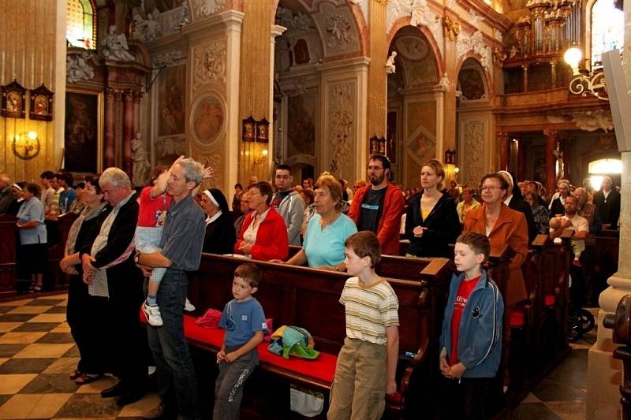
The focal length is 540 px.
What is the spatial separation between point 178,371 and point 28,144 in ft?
25.6

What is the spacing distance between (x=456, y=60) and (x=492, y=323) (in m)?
18.5

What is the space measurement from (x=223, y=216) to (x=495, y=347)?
8.29ft

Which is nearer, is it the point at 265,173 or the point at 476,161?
the point at 265,173

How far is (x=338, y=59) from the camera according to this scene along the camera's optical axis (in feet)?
51.6

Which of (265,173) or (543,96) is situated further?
(543,96)

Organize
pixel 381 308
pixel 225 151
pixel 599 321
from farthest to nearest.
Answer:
pixel 225 151
pixel 599 321
pixel 381 308

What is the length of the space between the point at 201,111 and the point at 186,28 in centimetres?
213

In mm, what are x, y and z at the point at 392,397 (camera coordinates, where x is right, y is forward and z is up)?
(420, 2945, -1024)

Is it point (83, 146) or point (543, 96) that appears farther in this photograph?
point (543, 96)

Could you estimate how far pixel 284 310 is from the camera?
3979mm

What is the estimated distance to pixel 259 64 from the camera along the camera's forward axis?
40.3 ft

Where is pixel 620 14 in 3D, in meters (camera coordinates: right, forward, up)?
(11.91, 21.08, 7.64)

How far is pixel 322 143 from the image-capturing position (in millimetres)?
16219

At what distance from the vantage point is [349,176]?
1548 cm

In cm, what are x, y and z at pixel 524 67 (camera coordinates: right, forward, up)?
(906, 2344, 620)

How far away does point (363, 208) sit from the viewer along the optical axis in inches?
202

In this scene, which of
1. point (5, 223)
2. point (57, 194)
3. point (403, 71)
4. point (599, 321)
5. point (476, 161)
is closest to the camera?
point (599, 321)

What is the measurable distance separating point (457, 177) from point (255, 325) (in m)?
21.4

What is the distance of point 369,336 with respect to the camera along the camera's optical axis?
9.45 ft

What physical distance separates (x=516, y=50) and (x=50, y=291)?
21893 millimetres

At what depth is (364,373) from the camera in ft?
9.43

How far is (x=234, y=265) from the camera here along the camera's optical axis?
4309mm
